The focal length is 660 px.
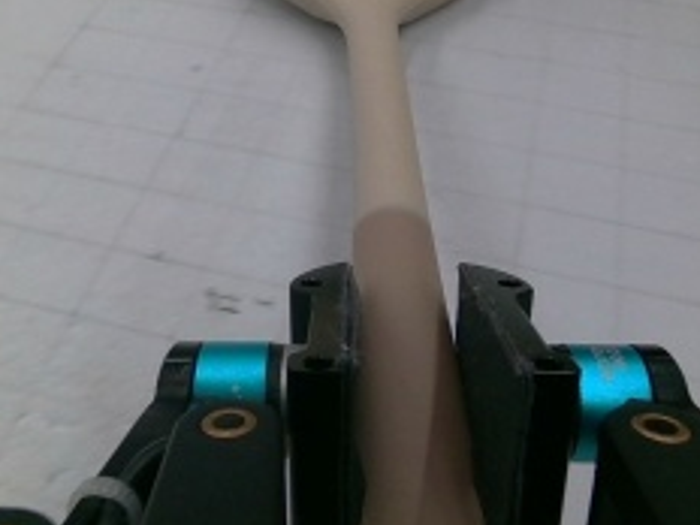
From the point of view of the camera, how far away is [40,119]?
7.17 inches

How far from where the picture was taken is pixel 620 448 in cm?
6.7

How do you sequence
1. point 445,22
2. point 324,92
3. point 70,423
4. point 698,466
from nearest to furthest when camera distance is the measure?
point 698,466
point 70,423
point 324,92
point 445,22

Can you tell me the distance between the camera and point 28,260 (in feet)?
0.505

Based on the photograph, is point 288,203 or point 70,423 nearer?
point 70,423

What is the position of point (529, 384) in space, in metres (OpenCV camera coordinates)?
(0.020, 0.014, 0.073)

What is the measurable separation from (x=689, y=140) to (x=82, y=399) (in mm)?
169

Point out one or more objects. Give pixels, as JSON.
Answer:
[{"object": "handle", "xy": [381, 155]}]

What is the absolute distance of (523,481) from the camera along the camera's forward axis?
2.95 inches

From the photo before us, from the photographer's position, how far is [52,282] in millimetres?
151

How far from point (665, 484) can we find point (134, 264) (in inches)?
4.92

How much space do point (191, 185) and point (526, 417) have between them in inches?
4.67

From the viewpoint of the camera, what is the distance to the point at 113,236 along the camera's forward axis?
0.520 ft

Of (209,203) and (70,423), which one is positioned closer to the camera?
(70,423)

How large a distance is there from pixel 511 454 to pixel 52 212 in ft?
0.433

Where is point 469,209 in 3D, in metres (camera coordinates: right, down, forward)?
(0.030, -0.013, 0.166)

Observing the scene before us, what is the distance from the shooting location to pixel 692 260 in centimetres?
15.9

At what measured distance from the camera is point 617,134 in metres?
0.184
